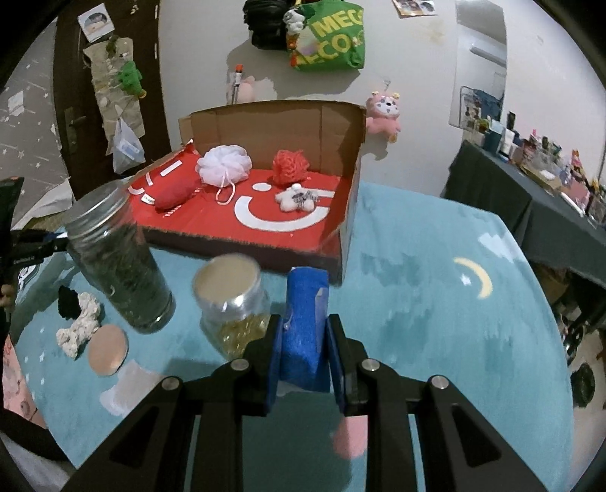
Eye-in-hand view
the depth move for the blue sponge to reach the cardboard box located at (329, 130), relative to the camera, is farther
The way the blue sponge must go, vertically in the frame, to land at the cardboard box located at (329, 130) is up.
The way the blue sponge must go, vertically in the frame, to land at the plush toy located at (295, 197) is up.
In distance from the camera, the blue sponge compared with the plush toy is closer.
